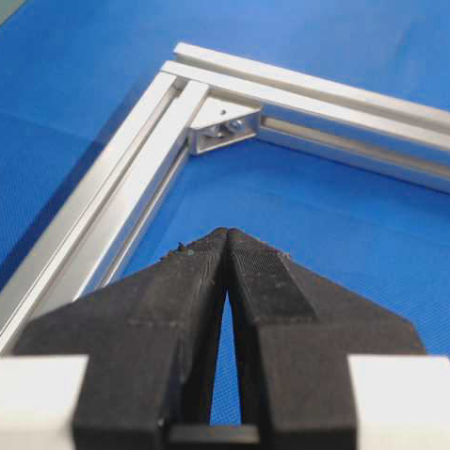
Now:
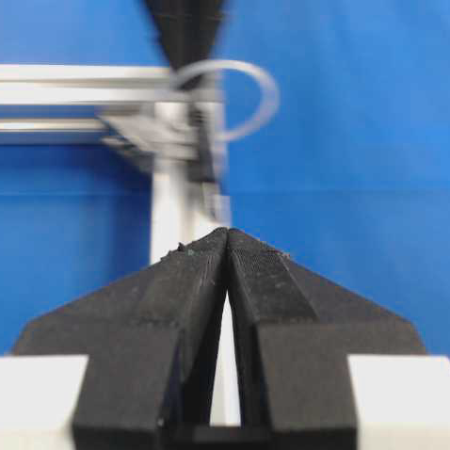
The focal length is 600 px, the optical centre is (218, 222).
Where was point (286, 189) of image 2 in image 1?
out of view
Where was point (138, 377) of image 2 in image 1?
on the gripper
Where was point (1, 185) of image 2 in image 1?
out of view
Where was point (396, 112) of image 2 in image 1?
out of view
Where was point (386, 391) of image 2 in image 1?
on the gripper
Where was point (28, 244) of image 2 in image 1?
out of view
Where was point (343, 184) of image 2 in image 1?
out of view
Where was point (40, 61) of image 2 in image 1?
out of view
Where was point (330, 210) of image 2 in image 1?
out of view
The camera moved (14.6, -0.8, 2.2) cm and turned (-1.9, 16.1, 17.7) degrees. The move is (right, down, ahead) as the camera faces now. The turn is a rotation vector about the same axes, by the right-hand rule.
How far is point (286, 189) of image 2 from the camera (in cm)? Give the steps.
Match in image 1: out of view, so can't triangulate
Estimated depth ~ 31.1 cm
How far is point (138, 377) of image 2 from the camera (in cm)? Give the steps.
Match in image 1: it moves with the camera, so can't triangulate
Estimated depth ~ 6.6 cm
